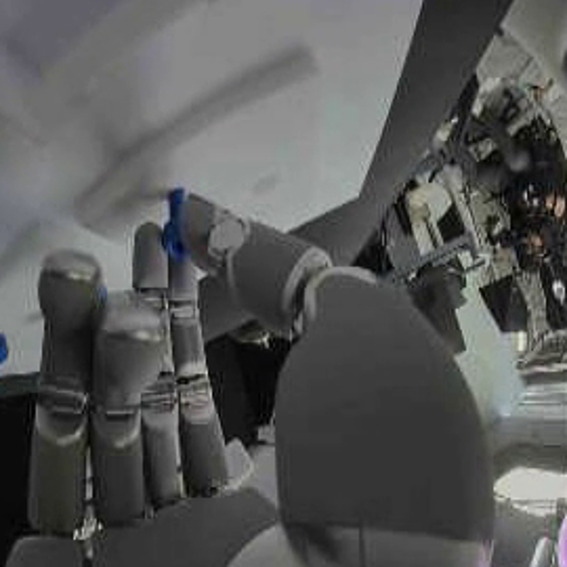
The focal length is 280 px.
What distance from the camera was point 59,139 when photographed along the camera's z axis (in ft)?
0.230

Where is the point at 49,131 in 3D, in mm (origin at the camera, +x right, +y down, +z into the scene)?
(-72, -42, 66)

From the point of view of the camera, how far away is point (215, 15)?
0.224 ft

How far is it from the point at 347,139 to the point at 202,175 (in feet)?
0.300

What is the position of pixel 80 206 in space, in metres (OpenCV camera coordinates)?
(-0.085, -0.029, 0.100)

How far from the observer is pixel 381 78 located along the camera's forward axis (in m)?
0.126

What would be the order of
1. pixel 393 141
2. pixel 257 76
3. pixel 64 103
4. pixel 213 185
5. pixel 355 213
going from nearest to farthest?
pixel 64 103 → pixel 257 76 → pixel 213 185 → pixel 393 141 → pixel 355 213

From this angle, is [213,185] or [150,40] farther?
[213,185]

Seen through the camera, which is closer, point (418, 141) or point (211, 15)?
point (211, 15)

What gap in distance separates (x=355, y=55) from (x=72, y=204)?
0.129 metres

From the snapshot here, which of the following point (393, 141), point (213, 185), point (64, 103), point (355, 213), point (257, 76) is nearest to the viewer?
point (64, 103)

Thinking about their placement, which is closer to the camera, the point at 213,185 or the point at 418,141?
the point at 213,185

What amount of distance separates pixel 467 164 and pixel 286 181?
2435 mm

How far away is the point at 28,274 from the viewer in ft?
0.355

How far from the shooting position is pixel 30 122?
5.9 centimetres

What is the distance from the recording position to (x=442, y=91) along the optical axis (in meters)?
0.157

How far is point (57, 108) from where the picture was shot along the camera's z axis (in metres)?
0.062

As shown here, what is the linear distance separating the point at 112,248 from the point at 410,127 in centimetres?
20.4

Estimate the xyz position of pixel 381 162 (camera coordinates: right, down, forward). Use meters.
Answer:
(0.079, -0.077, 0.216)

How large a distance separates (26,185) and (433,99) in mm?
221

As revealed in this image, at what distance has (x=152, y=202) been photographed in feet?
0.395

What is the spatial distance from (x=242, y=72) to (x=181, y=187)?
0.050 m

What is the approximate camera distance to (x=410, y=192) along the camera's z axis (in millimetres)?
1215
